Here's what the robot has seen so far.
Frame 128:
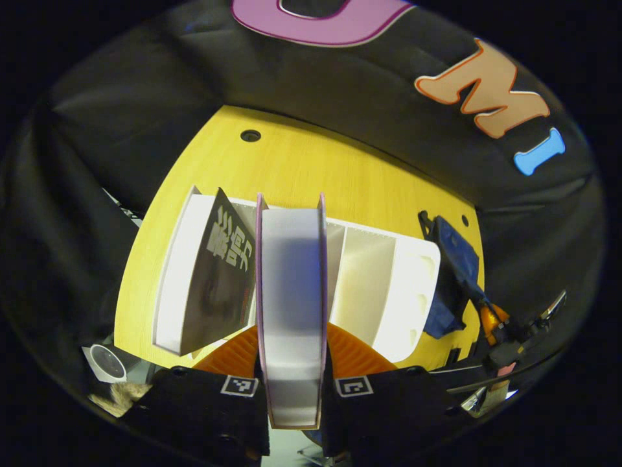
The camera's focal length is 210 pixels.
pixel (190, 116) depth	454 millimetres.
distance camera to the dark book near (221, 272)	187 millimetres.
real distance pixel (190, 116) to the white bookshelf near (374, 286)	687 millimetres.
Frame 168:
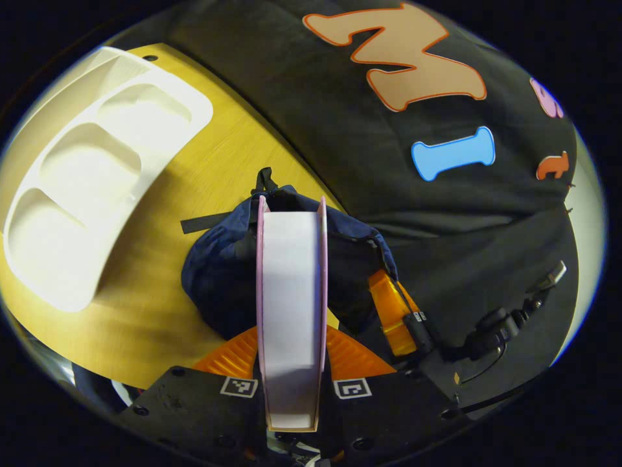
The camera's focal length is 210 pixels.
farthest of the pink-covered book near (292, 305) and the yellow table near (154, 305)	The yellow table.
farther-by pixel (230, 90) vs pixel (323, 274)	337 millimetres.
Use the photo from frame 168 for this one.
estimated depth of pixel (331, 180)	666 millimetres.
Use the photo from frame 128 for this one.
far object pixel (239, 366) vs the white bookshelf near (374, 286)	The white bookshelf near (374, 286).
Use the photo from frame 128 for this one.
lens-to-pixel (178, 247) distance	149 millimetres.
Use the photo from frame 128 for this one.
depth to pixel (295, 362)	84 millimetres.
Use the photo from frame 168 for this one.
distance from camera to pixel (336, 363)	82 millimetres.
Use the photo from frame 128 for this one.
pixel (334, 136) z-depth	586 millimetres.
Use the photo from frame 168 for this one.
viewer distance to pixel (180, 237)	281 millimetres.
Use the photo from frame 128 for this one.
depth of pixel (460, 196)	724 millimetres.
